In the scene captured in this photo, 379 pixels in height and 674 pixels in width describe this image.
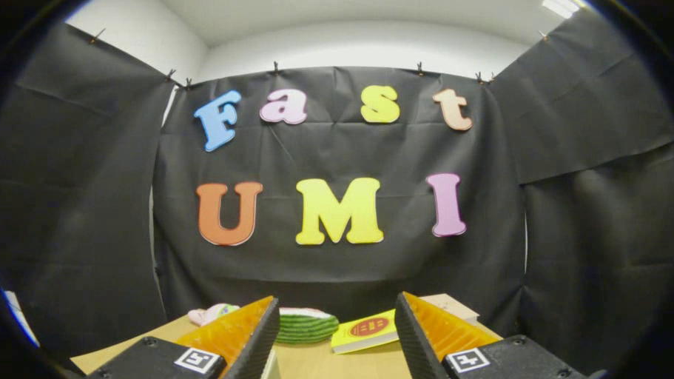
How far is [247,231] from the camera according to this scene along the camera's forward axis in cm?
91.6

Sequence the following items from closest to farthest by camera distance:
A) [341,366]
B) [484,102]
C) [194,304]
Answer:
[341,366] → [194,304] → [484,102]

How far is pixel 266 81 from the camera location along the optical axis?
1107 millimetres

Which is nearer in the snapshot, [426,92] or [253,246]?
[253,246]

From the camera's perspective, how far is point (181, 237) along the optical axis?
874 millimetres

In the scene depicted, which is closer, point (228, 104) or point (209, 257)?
point (209, 257)

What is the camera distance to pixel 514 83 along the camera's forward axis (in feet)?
2.777

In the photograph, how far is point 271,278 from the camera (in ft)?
2.826

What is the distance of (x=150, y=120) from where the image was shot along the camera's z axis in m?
0.843

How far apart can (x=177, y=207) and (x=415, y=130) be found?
45.20 inches

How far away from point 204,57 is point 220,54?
6.86 inches

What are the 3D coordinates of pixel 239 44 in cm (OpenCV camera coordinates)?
(-72.3, -125.8, 134.0)

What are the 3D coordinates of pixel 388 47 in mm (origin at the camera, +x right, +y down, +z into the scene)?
(313, -1023, 1207)

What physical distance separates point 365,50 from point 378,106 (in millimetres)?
558

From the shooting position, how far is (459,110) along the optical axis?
103.0cm

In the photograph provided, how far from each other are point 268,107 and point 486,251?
126.6 cm

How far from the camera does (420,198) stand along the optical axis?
94.6 cm
